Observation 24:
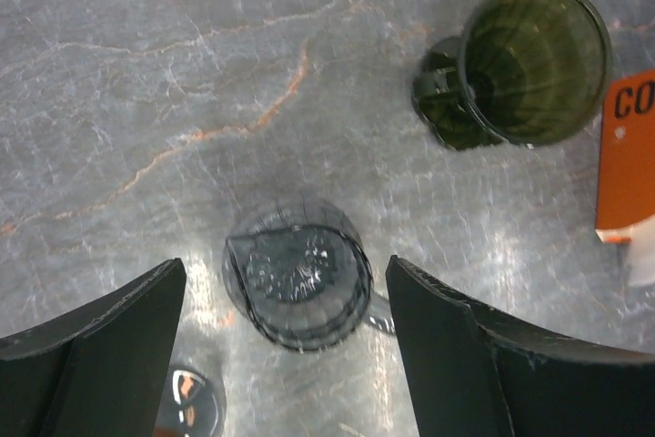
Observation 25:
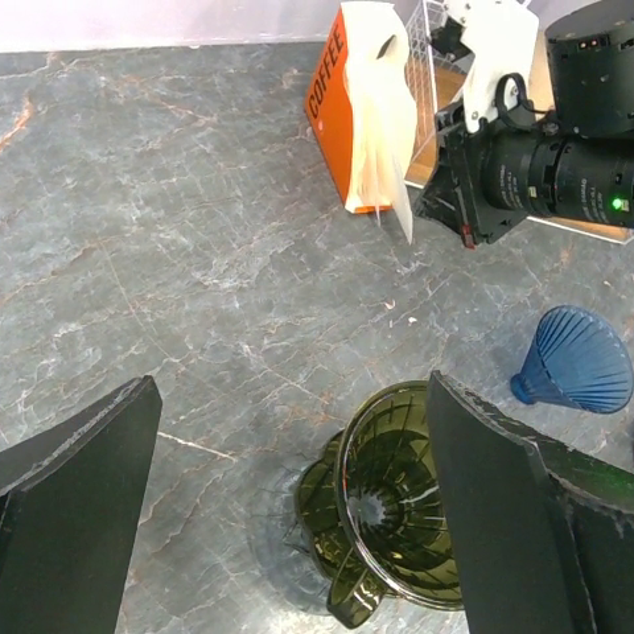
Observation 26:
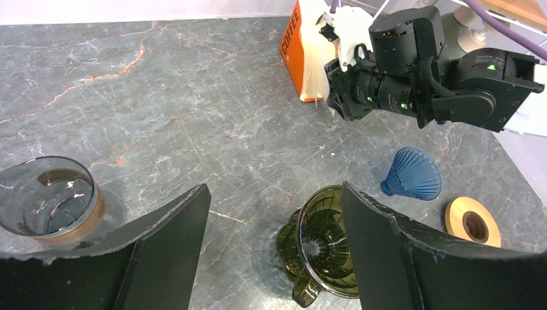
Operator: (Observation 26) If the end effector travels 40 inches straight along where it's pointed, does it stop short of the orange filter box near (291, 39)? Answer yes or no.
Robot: no
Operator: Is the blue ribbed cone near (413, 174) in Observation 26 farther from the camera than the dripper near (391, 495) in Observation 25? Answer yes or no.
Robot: yes
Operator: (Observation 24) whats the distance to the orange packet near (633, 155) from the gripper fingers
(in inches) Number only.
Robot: 12.8
